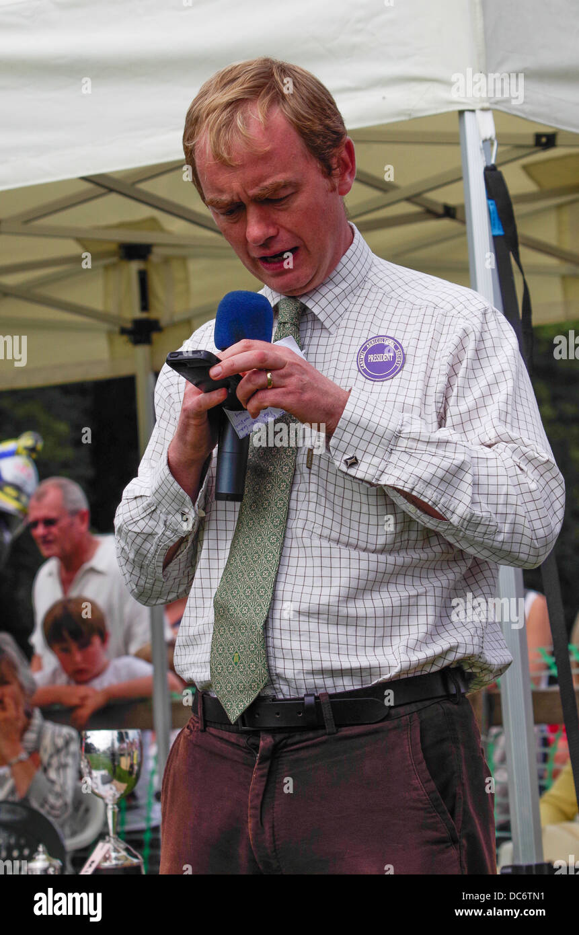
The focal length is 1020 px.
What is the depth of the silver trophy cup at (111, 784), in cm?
252.0
